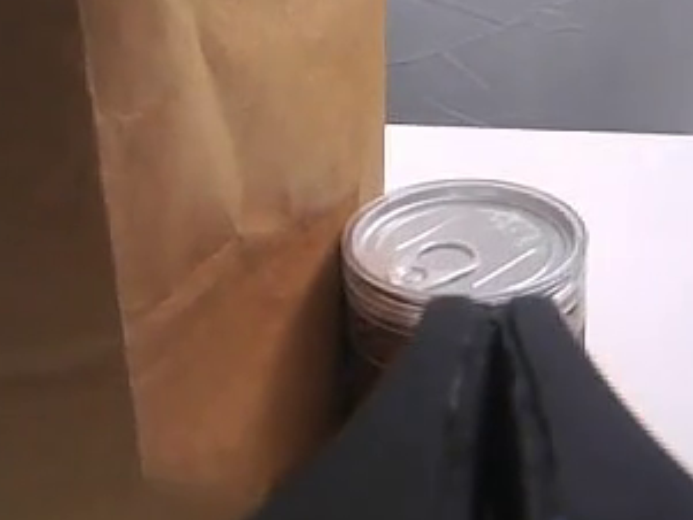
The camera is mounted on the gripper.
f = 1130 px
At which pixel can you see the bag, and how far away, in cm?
column 44, row 189, 25 cm
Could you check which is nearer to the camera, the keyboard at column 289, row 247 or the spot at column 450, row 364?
no keyboard in this image
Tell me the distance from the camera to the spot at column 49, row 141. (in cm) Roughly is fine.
25
